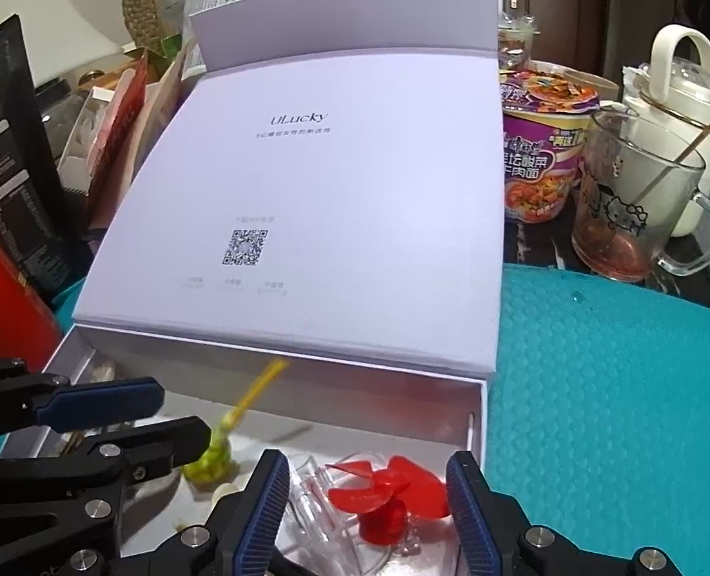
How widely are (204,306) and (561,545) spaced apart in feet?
0.52

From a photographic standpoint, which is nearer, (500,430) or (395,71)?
(500,430)

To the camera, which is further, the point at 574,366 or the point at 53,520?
the point at 574,366

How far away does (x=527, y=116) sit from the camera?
0.24 metres

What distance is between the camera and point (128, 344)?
0.18 metres

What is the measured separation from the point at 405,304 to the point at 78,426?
0.448ft

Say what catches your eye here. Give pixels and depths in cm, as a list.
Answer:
- red fan (388, 488): 13.2 cm

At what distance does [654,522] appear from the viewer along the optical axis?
0.12m

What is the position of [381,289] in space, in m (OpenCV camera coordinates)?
(0.010, 0.001, 0.153)

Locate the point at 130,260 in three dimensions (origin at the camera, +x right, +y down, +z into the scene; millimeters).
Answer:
(-122, -19, 194)

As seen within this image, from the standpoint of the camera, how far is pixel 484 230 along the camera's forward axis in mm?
157

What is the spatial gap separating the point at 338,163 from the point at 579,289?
159mm

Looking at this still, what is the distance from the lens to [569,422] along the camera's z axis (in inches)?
6.51

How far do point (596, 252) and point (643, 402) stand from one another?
4.94 inches

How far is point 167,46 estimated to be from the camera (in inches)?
15.84

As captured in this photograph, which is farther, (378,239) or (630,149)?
(630,149)

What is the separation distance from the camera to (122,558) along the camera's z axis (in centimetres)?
6.1

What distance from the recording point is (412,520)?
5.65 inches
